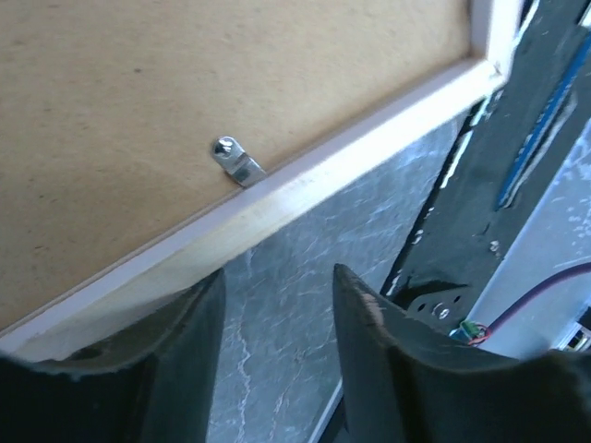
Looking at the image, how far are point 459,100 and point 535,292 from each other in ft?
0.584

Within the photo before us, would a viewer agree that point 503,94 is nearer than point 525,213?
Yes

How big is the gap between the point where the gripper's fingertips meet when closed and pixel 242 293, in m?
0.023

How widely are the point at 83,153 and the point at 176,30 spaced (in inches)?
1.60

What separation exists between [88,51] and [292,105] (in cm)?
6.4

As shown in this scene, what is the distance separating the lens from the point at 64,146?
0.101m

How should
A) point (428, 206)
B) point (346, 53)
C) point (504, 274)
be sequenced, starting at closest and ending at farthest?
point (346, 53)
point (428, 206)
point (504, 274)

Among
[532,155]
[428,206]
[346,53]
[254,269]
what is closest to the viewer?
[346,53]

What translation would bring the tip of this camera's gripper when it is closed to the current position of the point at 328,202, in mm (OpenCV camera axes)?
(20, -27, 14)

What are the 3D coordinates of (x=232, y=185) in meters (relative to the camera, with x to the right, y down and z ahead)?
(-0.022, -0.012, 0.135)

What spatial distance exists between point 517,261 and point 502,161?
4.95 inches

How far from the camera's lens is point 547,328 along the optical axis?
0.490 m

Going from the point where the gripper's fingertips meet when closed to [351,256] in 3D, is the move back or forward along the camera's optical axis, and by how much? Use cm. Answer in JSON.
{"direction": "forward", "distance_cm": 4.3}

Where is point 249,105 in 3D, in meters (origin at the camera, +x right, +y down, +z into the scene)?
(-0.015, -0.036, 0.125)

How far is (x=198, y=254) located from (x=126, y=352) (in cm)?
6.5

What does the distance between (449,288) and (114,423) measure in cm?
24.3

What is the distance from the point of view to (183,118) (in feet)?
0.377

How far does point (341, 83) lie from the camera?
141 mm

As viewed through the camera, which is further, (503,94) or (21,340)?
(503,94)

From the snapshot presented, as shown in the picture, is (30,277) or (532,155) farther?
(532,155)

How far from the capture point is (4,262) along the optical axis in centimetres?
10.7

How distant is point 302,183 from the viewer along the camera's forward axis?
0.144m

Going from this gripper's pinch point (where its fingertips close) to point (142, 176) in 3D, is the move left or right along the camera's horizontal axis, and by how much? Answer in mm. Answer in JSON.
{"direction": "left", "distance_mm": 38}

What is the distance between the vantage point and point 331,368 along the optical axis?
9.62 inches

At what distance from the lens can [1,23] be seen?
0.262 feet

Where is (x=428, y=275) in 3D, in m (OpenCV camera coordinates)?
(0.080, 0.033, 0.245)

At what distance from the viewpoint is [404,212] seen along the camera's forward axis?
19.9 centimetres
